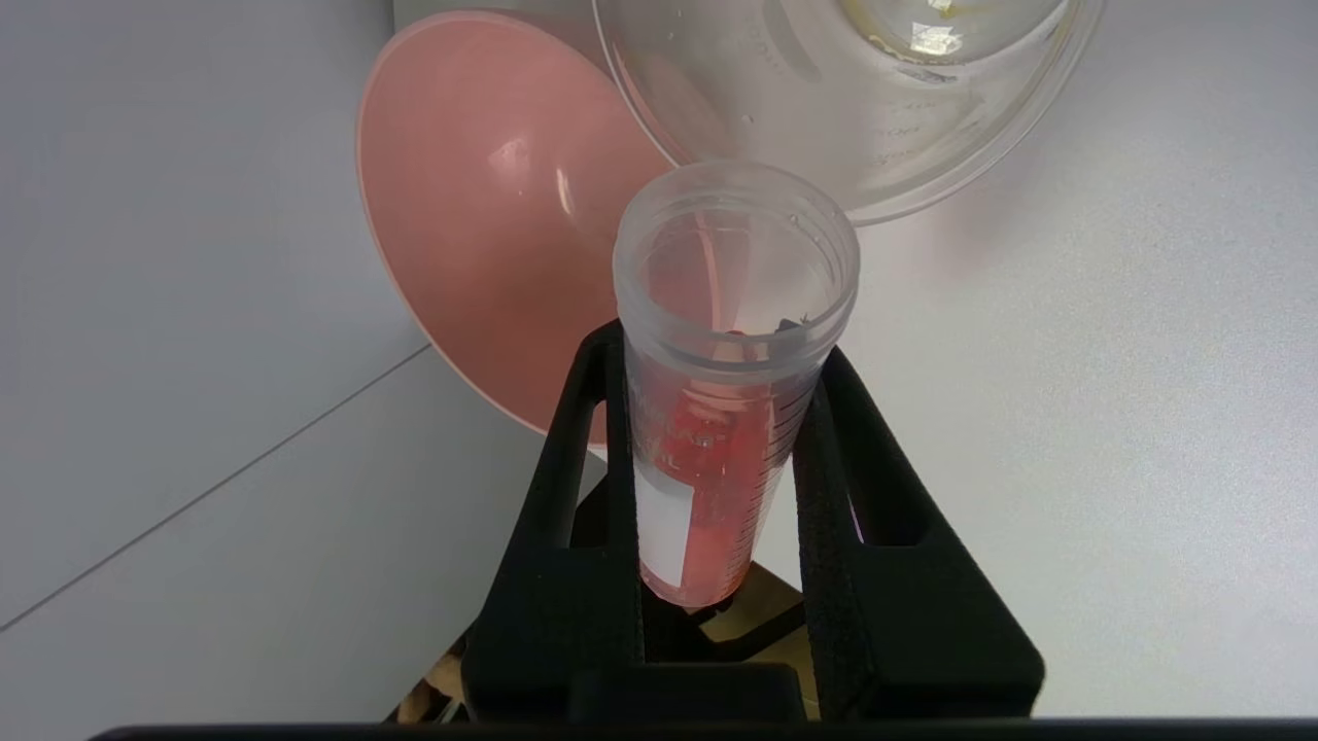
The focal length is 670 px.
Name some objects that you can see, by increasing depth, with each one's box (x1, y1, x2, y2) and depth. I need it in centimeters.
clear glass bowl: [593, 0, 1102, 225]; 20.7 cm
pink bowl: [357, 10, 668, 432]; 26.8 cm

